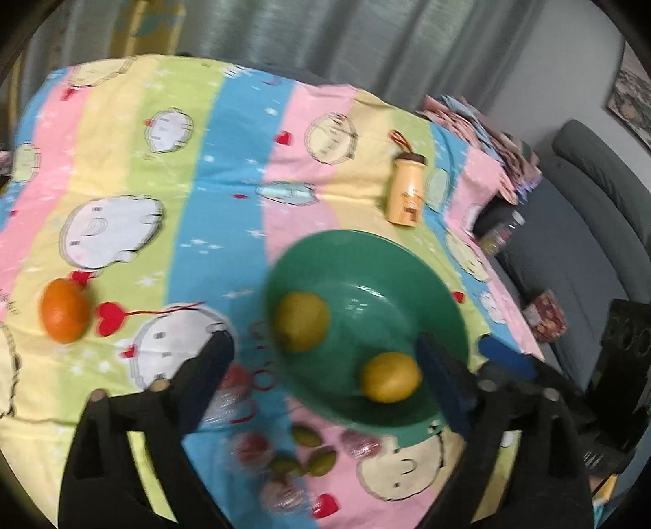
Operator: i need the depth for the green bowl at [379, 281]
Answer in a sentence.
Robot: It's about 0.307 meters away.
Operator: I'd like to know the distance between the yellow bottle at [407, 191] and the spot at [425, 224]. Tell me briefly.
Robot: Just about 0.136 meters.
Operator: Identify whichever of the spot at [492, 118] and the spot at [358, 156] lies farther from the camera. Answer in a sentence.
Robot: I think the spot at [492, 118].
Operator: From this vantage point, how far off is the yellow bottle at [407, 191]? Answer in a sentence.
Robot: It's 0.431 meters away.
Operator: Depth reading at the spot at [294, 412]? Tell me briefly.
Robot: Roughly 0.199 meters.
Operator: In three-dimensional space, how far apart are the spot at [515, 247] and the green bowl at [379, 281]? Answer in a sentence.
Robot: It's about 0.567 meters.
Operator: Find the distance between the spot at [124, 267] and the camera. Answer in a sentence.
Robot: The spot at [124, 267] sits about 0.220 meters away.
